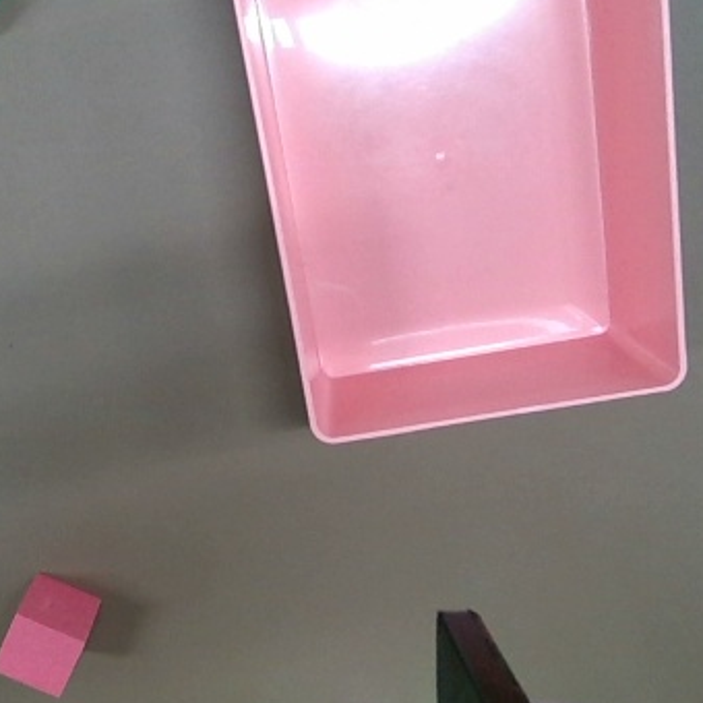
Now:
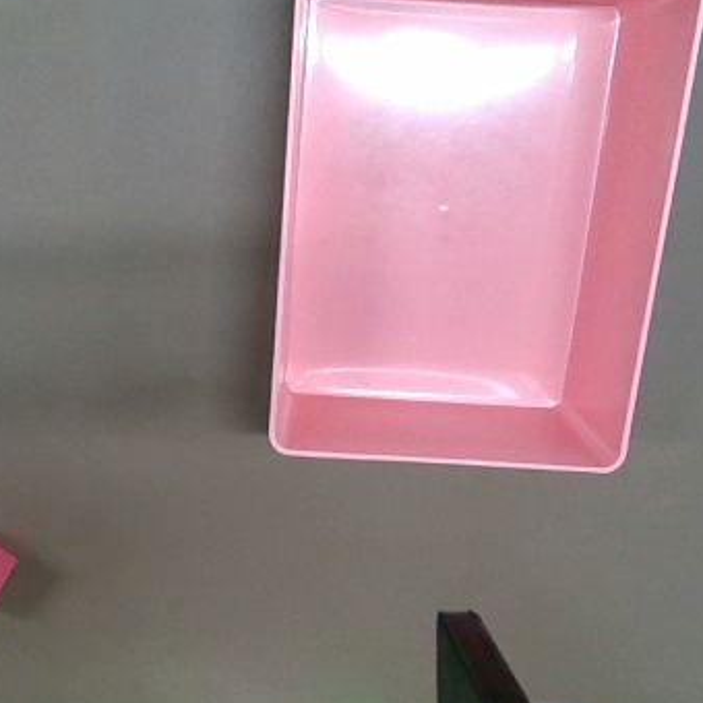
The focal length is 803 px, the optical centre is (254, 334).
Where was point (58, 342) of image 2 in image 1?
[89, 379]
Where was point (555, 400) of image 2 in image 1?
[602, 324]
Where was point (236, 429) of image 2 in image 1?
[280, 427]
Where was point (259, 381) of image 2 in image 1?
[289, 375]
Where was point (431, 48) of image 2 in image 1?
out of view
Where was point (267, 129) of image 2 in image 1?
[242, 120]
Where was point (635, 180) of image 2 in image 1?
[631, 79]
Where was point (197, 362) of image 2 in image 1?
[229, 369]
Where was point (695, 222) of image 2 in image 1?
out of view
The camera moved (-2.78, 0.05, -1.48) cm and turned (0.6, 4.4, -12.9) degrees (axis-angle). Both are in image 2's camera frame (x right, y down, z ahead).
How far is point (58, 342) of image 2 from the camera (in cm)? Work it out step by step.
Same point in image 1: (89, 379)
Lens distortion: small
Without the rotation = (89, 379) rotated by (-0.6, -4.4, 12.9) degrees = (17, 343)
Parallax in x = 17 - 58 = -41 px
Pixels from centre = 17 - 254 = -237 px
Depth = (focal length * move right - pixels from centre * move ahead) / parallax = (803 * (-2.78) - (-237) * (-1.48)) / (-41) = (-2232.34 - 350.76) / (-41) = -2583.1 / (-41) = 63.0 cm
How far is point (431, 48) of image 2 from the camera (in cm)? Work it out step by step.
Same point in image 1: out of view, so can't triangulate
Depth ~ 56.6 cm
